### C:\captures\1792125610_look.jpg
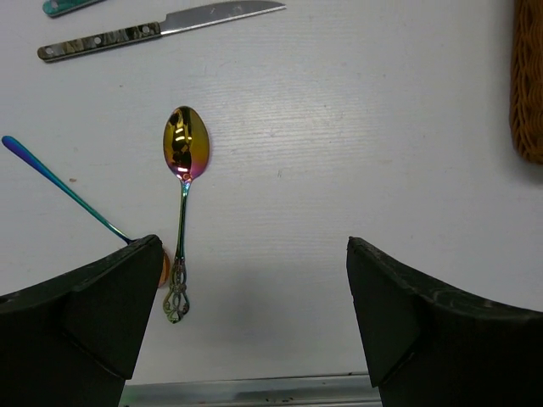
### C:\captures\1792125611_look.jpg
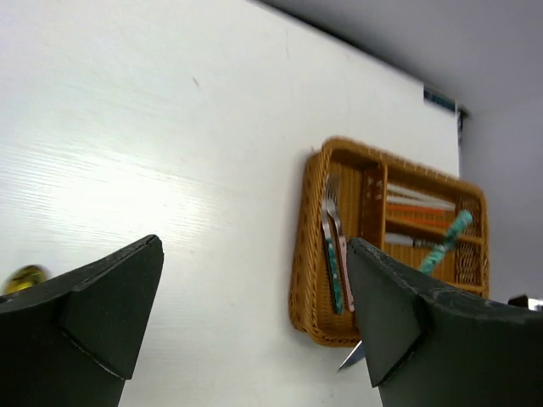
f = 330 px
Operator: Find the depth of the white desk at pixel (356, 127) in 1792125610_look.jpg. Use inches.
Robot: ~12.6 inches
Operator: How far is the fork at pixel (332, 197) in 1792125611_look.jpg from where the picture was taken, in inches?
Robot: ~20.7 inches
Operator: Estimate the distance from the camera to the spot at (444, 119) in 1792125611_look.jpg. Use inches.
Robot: ~28.0 inches
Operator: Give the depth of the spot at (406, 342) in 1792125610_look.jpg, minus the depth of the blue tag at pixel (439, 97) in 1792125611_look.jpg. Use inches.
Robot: -24.7 inches
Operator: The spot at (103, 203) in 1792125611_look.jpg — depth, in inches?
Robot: ~15.2 inches
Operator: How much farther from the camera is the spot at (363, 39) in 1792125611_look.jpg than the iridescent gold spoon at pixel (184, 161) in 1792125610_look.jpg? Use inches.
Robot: 12.3 inches
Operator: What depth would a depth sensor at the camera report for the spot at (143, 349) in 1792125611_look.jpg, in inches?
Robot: ~15.1 inches
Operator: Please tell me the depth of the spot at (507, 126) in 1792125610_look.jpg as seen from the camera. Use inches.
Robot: ~12.7 inches
